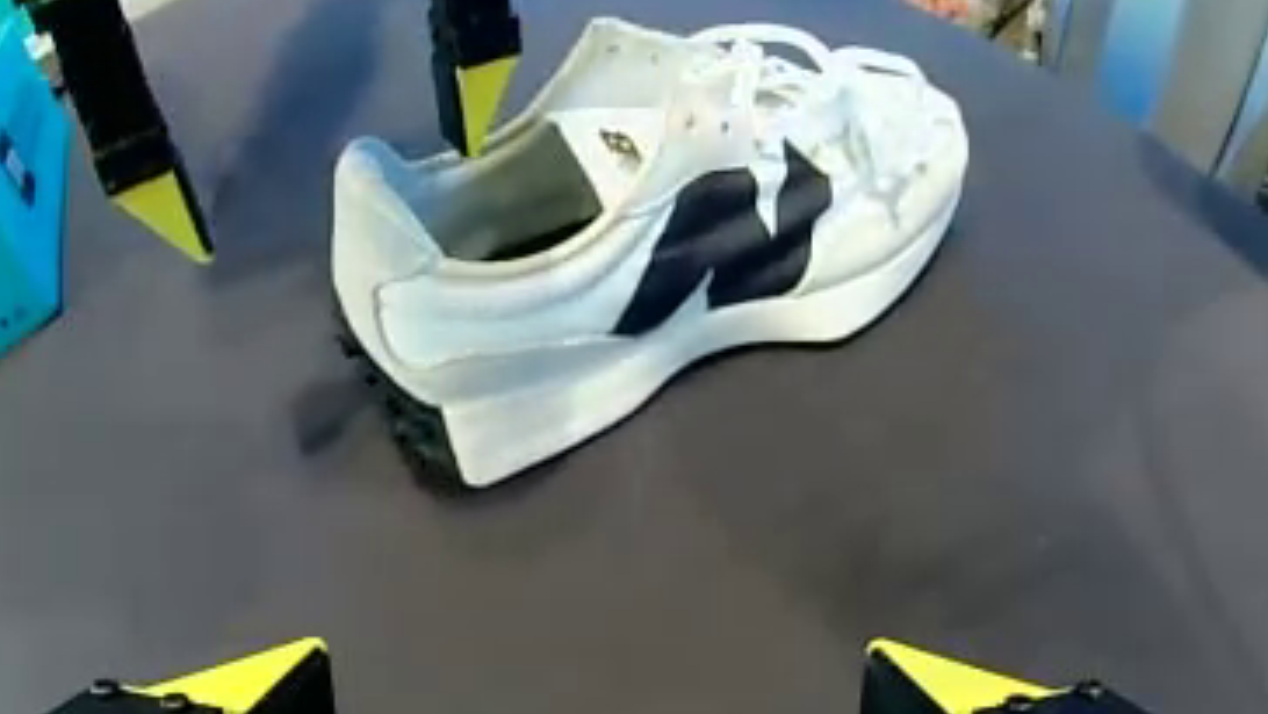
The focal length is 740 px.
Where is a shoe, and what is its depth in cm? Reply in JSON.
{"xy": [726, 186], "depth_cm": 23.9}
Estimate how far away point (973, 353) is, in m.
0.28
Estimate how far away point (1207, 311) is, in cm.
27.8
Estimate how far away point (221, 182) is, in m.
0.44
